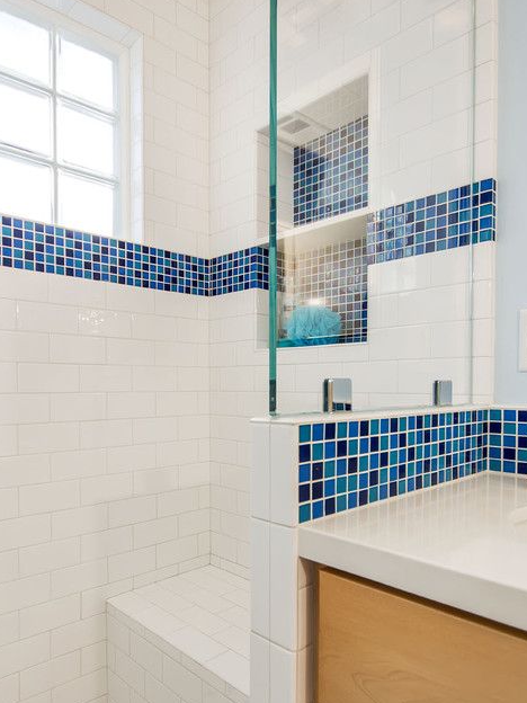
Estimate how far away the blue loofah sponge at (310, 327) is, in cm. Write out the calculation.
Edge pixels: (285, 325), (341, 325)
True size ≈ 10.4 cm
Size in the image = 341 - 285 = 56 px
Focal length ≈ 510 px
Depth = focal length × true size / size in the image = 510 × 10.4 / 56 = 94.7 cm
